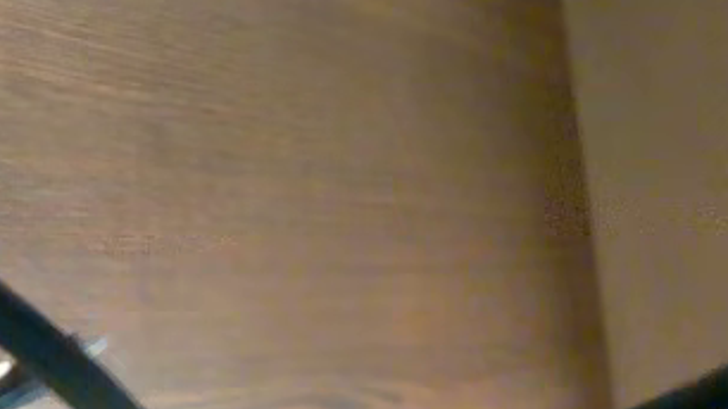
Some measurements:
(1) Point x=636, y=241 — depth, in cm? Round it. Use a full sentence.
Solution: Along the camera's viewing axis, point x=636, y=241 is 82 cm out.
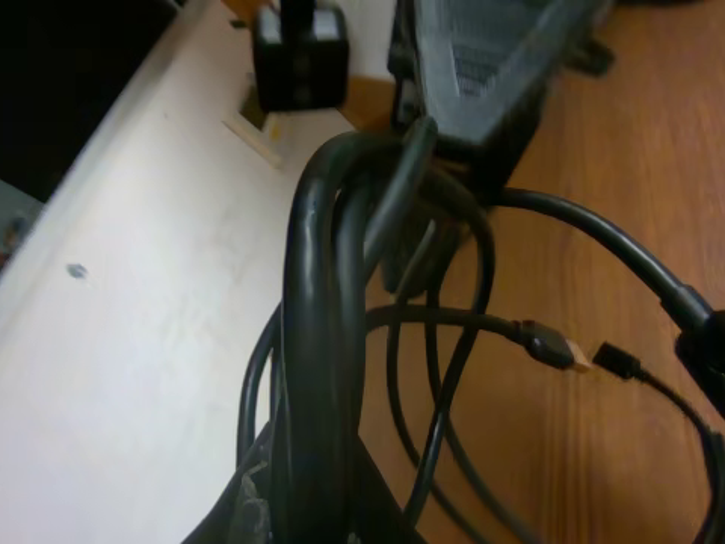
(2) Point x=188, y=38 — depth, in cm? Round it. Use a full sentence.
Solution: Along the camera's viewing axis, point x=188, y=38 is 76 cm out.
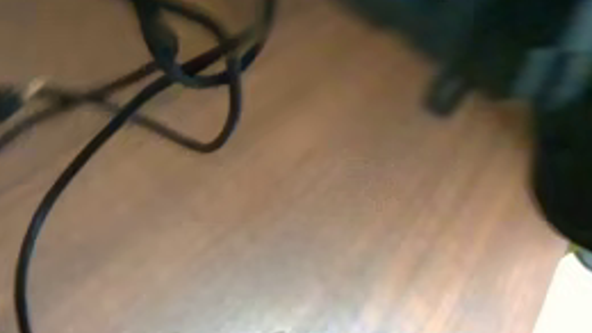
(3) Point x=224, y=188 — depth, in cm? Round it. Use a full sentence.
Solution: Along the camera's viewing axis, point x=224, y=188 is 56 cm out.
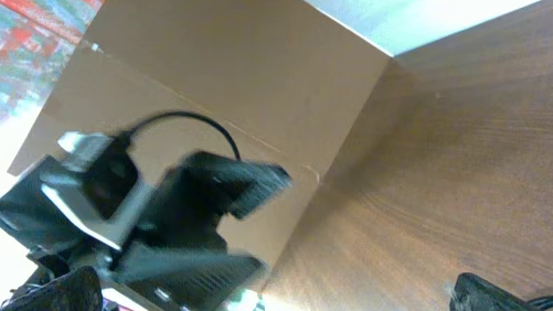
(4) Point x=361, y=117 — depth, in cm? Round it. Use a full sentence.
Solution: Along the camera's viewing axis, point x=361, y=117 is 103 cm out.
